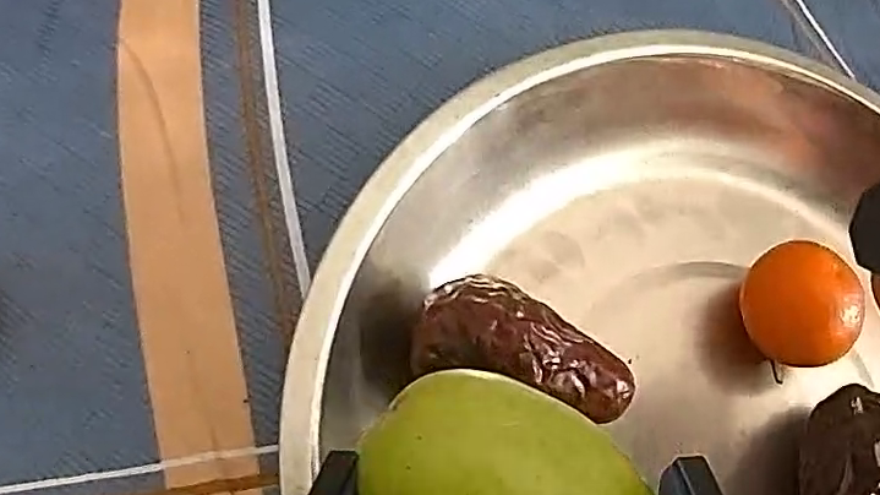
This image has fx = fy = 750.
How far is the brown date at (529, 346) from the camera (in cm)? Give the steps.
Physical size ≈ 5.5 cm
Opposite edges: (416, 318), (632, 372)
Size in the image = √((632 − 416)² + (372 − 318)²) = 223 px
Depth = focal length × physical size / size in the image = 750 × 5.5 / 223 = 18.5 cm
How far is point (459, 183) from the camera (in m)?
0.187
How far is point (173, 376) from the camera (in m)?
0.176
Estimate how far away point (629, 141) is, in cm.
21.6
